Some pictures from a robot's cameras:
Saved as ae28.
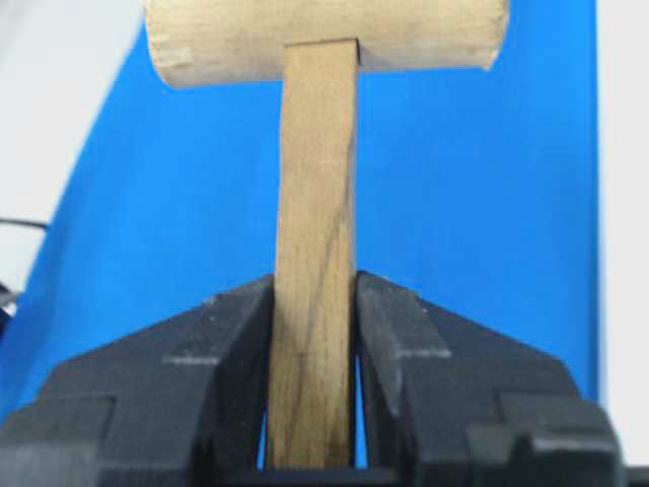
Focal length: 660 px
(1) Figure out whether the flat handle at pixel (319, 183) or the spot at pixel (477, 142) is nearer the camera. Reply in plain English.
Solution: That's the flat handle at pixel (319, 183).
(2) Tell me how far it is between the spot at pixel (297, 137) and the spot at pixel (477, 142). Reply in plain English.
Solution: Around 23.7 centimetres.
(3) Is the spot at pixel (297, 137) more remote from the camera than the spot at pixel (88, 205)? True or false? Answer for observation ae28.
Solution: False
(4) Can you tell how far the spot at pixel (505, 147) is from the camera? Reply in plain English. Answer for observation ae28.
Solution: The depth is 35.4 centimetres.
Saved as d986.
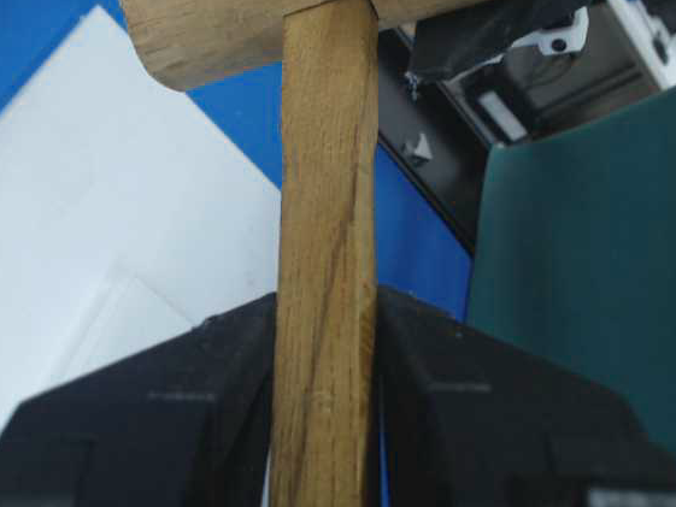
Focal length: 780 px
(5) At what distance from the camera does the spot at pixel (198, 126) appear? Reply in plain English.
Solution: Around 46.5 centimetres.
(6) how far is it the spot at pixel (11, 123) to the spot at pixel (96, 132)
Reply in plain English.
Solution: Close to 4.9 centimetres.
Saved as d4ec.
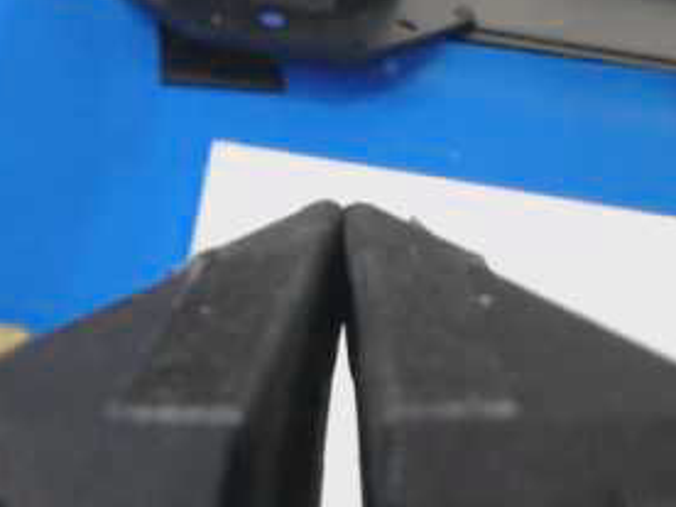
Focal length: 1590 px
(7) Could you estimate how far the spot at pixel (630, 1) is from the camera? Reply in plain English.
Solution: About 86.8 centimetres.
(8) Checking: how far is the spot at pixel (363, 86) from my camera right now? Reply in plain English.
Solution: Somewhere near 73.1 centimetres.
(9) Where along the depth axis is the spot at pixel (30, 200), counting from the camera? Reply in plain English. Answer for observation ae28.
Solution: Somewhere near 40.4 centimetres.
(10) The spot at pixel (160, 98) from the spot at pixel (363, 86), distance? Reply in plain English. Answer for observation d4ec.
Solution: Somewhere around 9.8 centimetres.
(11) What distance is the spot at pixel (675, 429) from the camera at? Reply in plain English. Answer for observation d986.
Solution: The depth is 44.0 centimetres.
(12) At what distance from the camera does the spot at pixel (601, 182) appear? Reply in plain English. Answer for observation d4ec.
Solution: The spot at pixel (601, 182) sits about 69.9 centimetres away.
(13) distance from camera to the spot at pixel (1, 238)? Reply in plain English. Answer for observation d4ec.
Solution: 59.2 centimetres from the camera.
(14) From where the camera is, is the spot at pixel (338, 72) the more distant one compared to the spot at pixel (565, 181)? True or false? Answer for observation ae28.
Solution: False
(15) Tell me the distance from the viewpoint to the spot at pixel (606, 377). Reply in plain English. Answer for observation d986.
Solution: About 49.5 centimetres.
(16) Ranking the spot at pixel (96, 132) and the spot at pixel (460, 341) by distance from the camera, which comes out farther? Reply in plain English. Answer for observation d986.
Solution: The spot at pixel (96, 132), by depth.
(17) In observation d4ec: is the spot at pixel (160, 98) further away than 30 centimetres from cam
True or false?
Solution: True
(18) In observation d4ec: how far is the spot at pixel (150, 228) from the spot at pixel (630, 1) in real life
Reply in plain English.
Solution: I'd say 37.0 centimetres.
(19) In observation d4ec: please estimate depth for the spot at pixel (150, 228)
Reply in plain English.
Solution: Roughly 61.2 centimetres from the viewpoint.
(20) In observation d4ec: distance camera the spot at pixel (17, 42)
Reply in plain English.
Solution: The spot at pixel (17, 42) sits about 71.1 centimetres away.
